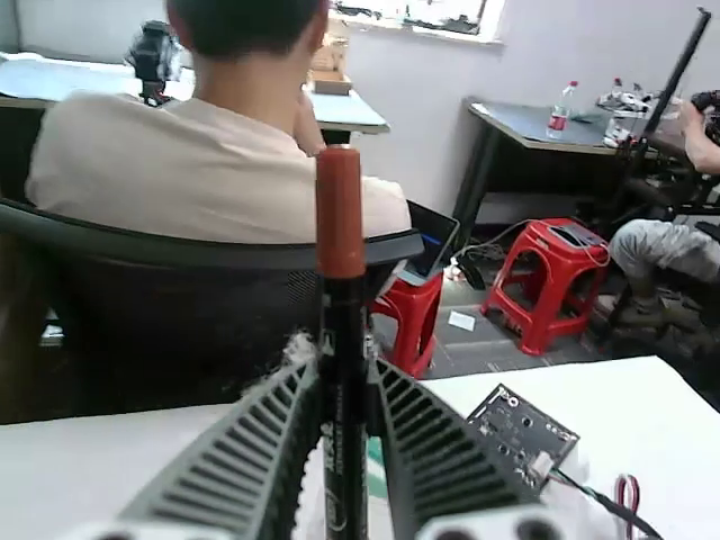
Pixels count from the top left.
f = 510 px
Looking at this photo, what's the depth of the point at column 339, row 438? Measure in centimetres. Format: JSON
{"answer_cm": 12.6}
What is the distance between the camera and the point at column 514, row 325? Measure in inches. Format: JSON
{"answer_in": 85.8}
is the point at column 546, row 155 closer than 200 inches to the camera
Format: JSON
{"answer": true}
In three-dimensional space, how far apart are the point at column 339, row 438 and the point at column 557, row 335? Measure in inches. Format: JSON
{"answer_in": 83.1}
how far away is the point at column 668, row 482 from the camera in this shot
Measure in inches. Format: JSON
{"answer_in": 21.8}
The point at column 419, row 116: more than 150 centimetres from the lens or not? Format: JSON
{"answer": true}
